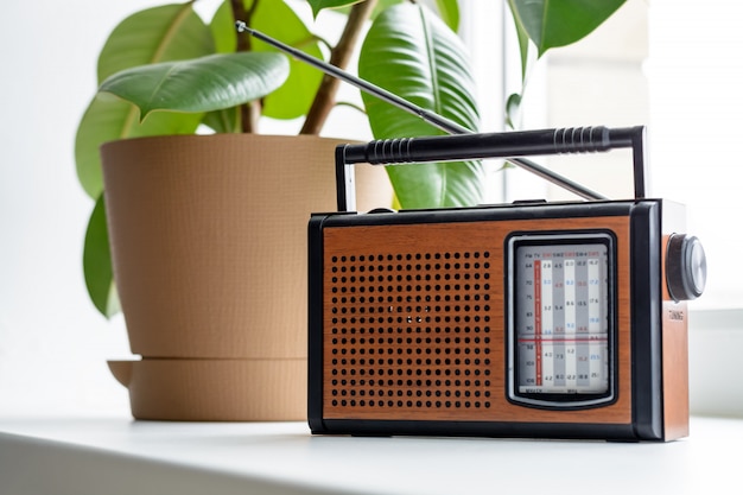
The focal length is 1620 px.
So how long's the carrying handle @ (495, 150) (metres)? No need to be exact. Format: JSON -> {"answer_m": 0.20}
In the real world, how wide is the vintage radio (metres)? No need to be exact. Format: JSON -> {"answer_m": 0.25}
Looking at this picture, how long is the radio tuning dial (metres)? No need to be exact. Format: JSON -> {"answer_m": 0.04}
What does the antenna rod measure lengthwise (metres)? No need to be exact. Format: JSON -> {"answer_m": 0.29}
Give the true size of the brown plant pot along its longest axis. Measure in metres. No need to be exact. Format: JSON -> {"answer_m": 0.22}
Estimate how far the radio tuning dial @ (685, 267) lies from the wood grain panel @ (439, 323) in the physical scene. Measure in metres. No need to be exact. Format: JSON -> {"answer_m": 0.16}
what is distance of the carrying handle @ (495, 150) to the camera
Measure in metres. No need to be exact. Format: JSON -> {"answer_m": 1.06}
